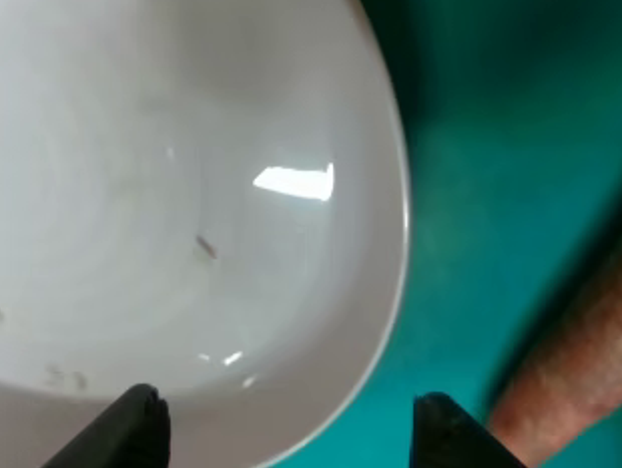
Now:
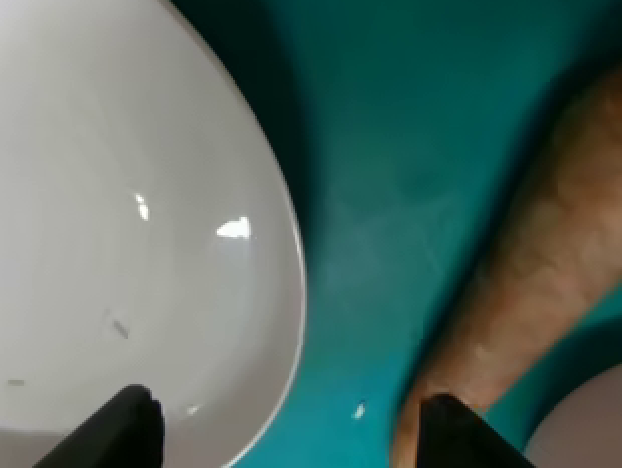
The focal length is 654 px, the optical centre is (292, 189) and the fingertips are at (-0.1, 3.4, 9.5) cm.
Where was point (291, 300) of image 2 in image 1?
[383, 263]
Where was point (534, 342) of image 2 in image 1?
out of view
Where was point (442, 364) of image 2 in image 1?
[564, 353]
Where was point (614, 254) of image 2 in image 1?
out of view
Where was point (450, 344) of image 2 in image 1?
[579, 330]
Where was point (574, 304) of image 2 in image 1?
out of view
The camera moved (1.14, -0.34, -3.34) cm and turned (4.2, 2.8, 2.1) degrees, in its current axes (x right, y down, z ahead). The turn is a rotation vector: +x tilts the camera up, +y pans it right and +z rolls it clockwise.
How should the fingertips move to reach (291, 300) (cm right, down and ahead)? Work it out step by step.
Match in image 1: (383, 263)
Lens distortion: small
Without the rotation = (383, 263) rotated by (-4.2, -2.8, -2.1) degrees = (355, 309)
Parallax in x = 355 − 291 = 64 px
Pixels from centre = 355 − 292 = 63 px
Depth = (focal length × move right − pixels from centre × move ahead) / parallax = (654 × 1.14 − 63 × (-3.34)) / 64 = (745.56 − (-210.42)) / 64 = 955.98 / 64 = 14.9 cm
Right of the camera = (x − centre x) × depth / focal length = (291 − 292) × 14.9 / 654 = 0.0 cm
Down from the camera = (y − centre y) × depth / focal length = (300 − 189) × 14.9 / 654 = 2.5 cm
From the fingertips = (right, down, depth) − fingertips = (0.0, 2.5, 14.9) − (-0.1, 3.4, 9.5) = (0.1, -0.9, 5.4) cm
If I closed now, would that point be between the fingertips? no
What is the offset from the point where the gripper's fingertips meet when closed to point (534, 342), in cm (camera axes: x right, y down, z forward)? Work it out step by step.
Match in image 1: out of view, so can't triangulate
Depth by eye ≈ 14.3 cm
Right of the camera = (x − centre x) × depth / focal length = (534 − 292) × 14.3 / 654 = 5.3 cm
Down from the camera = (y − centre y) × depth / focal length = (342 − 189) × 14.3 / 654 = 3.3 cm
From the fingertips = (right, down, depth) − fingertips = (5.3, 3.3, 14.3) − (-0.1, 3.4, 9.5) = (5.4, -0.1, 4.8) cm
If I closed now, would that point be between the fingertips? no
